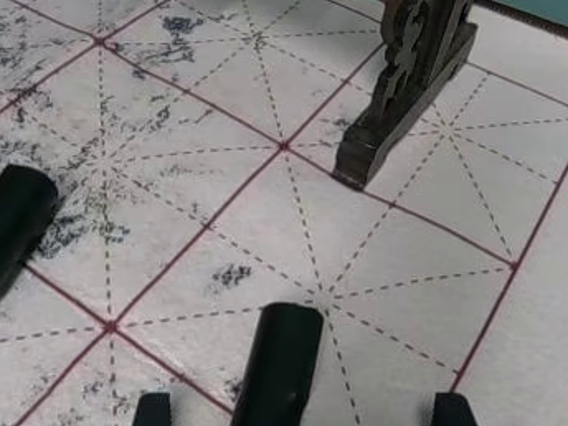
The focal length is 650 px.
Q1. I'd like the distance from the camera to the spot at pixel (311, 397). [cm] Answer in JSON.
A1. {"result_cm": 19.6}

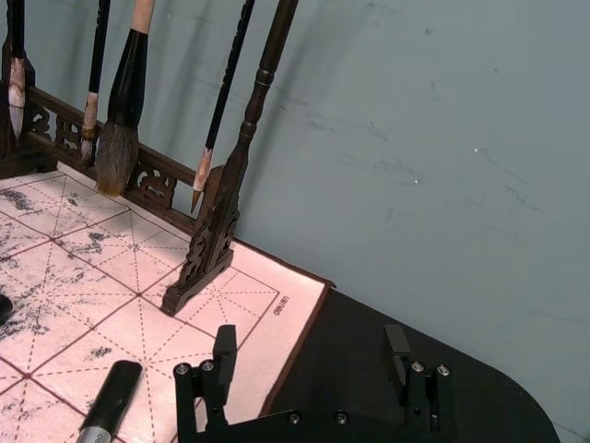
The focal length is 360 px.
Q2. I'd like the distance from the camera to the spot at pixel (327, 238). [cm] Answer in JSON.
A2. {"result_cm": 41.6}

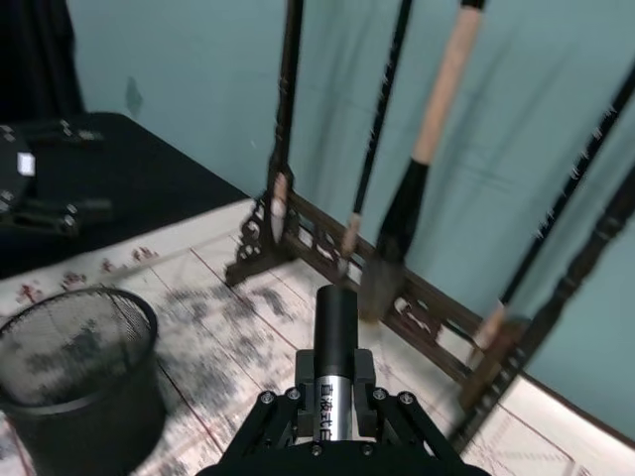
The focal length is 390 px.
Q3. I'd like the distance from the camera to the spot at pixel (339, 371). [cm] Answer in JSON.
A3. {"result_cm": 15.6}

